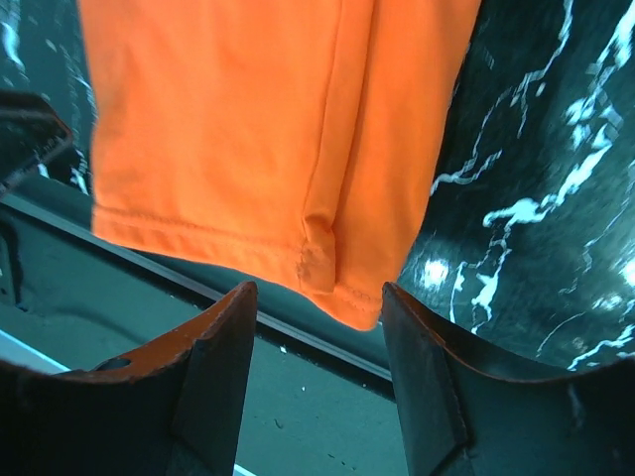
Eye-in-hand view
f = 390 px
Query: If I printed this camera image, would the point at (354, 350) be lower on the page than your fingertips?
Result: Yes.
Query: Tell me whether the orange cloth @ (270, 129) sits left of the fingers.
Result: Yes.
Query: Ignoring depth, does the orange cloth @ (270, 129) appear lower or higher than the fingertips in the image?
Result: Higher.
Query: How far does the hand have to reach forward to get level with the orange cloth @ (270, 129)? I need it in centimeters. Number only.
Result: 6.6
